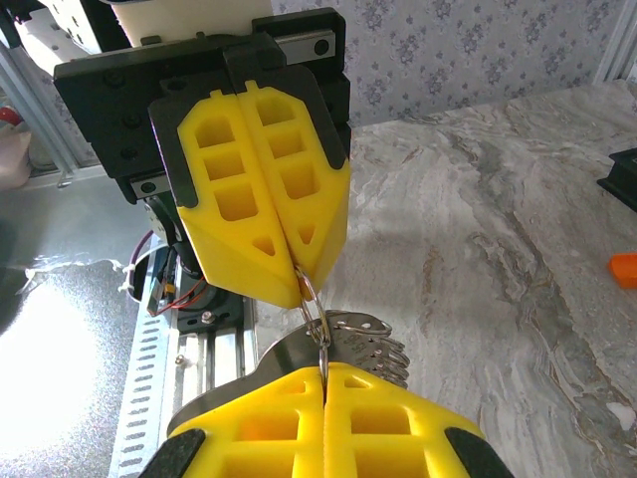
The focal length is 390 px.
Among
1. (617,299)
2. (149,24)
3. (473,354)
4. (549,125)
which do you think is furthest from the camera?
(549,125)

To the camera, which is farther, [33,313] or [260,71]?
[33,313]

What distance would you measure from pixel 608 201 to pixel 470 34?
1.206 feet

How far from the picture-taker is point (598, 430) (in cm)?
30.5

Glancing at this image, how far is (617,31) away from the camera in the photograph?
2.310 ft

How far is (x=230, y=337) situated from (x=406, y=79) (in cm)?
54.6

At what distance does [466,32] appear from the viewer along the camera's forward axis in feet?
2.158

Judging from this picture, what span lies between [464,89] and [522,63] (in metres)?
0.113

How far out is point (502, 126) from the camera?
632 mm

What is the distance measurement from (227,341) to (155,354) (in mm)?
75

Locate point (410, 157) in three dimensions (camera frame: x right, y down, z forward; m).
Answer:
(0.139, -0.125, 0.595)

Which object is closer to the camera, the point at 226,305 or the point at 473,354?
the point at 473,354

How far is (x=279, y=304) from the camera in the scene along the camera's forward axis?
0.111m

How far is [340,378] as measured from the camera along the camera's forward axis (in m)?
0.083

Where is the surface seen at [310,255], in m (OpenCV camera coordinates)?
(-0.003, 0.004, 0.105)

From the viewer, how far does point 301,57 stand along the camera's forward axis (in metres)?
0.151

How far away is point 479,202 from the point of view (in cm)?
50.9
